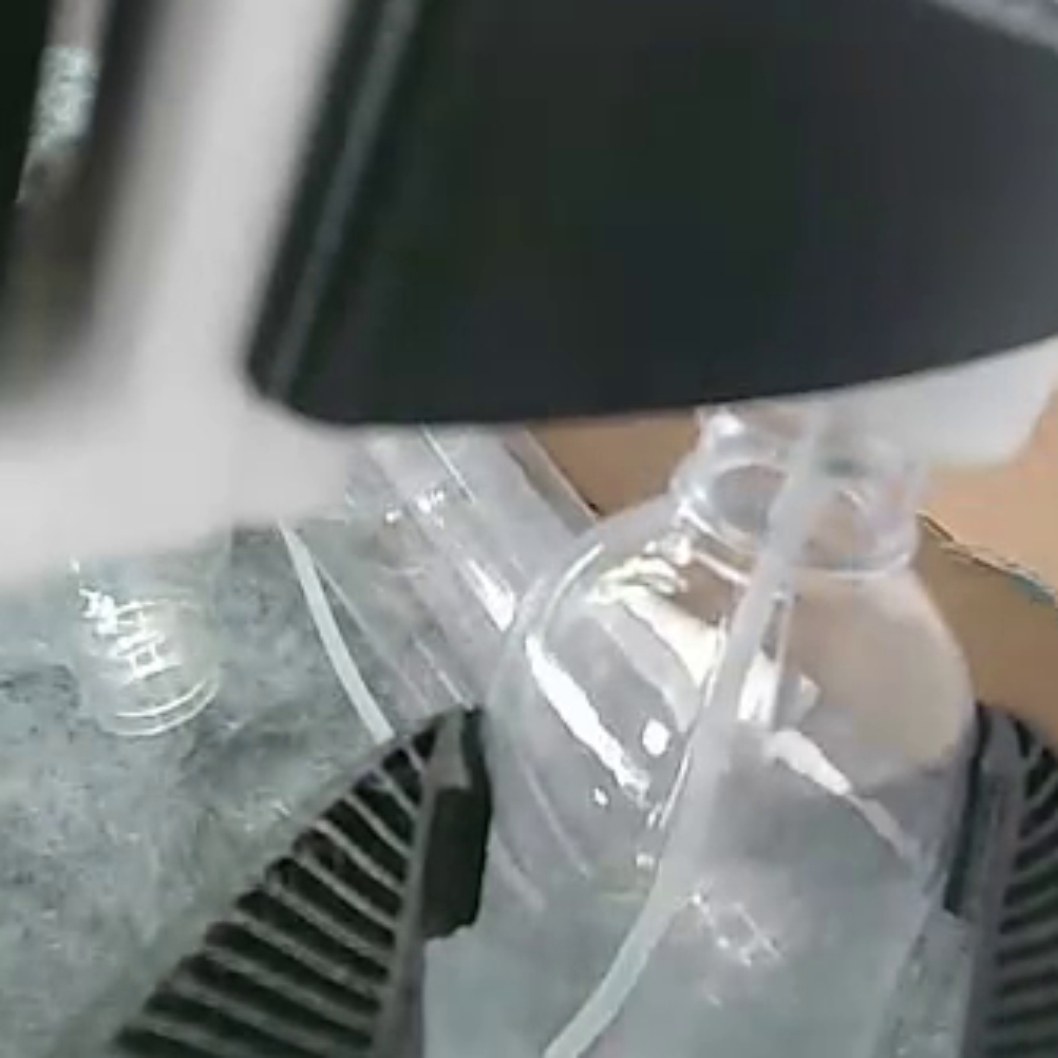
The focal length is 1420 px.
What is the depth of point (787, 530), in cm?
10.8
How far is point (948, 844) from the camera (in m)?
0.128
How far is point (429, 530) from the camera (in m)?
0.259
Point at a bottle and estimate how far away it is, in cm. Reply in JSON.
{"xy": [733, 704], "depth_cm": 11.4}
